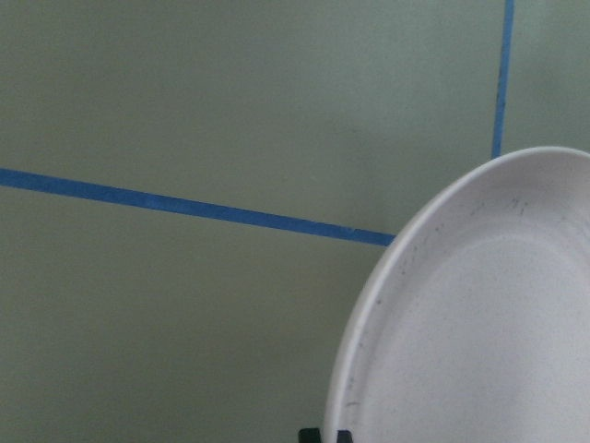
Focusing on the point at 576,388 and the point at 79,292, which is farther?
the point at 79,292

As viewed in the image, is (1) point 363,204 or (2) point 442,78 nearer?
(1) point 363,204

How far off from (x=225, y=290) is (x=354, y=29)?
0.739 ft

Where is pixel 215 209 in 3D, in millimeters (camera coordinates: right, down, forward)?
(-55, -10, 297)

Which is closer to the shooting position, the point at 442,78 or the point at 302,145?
the point at 302,145

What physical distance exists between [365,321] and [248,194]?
6.54 inches

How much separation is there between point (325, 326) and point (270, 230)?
0.277 feet

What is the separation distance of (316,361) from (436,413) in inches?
5.58

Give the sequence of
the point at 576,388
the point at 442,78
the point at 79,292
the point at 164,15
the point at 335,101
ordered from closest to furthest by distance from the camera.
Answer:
the point at 576,388
the point at 79,292
the point at 164,15
the point at 335,101
the point at 442,78

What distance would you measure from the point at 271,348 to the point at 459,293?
0.16m

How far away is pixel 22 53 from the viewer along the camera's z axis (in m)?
0.26

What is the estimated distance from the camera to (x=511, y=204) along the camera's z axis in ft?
0.67

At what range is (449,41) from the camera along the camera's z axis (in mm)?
371

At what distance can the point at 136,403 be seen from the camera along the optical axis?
0.28 m

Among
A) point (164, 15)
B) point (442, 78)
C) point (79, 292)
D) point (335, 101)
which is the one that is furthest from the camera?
point (442, 78)

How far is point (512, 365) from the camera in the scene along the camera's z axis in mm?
206

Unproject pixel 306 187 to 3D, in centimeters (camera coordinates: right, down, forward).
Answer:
(0.8, -2.7, 32.1)

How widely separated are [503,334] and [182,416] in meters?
0.21

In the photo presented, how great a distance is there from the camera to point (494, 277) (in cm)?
20.6

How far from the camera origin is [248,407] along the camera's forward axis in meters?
0.30

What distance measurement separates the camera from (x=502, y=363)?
20.4 centimetres

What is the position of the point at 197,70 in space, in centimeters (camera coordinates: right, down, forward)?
(-6.7, -10.5, 29.5)

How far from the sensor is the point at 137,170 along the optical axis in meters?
0.28
